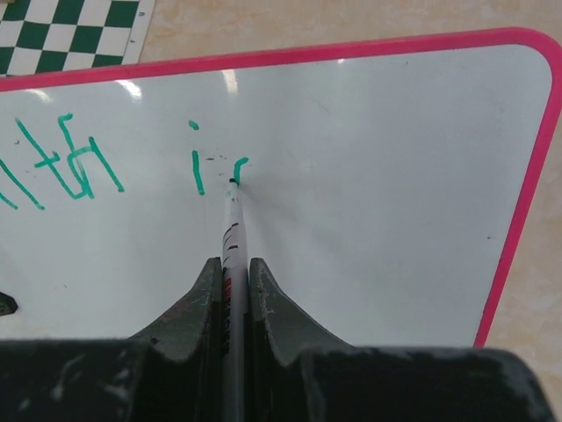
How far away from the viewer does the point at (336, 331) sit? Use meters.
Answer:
0.240 m
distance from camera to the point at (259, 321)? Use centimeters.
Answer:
8.3 cm
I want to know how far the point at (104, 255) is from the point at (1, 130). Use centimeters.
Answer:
8.6 cm
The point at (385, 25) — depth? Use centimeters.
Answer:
40.6 cm
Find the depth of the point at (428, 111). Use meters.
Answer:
0.161 m
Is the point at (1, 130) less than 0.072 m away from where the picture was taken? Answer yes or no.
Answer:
No
